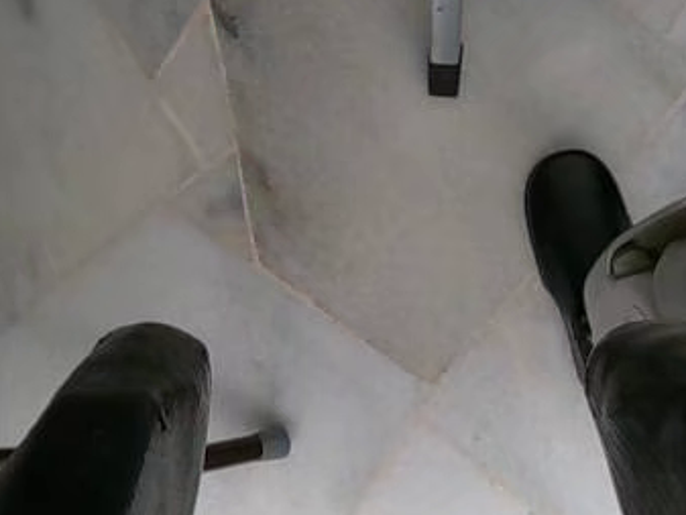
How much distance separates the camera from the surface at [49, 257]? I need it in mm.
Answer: roughly 682 millimeters
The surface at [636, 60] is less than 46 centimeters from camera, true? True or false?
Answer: false
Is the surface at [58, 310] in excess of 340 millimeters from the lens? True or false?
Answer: true
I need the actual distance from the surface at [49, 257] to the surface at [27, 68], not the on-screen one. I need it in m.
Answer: roughly 0.151 meters
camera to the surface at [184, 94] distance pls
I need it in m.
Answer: roughly 0.647 meters
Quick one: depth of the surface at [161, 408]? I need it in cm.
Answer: roughly 7.9 centimeters
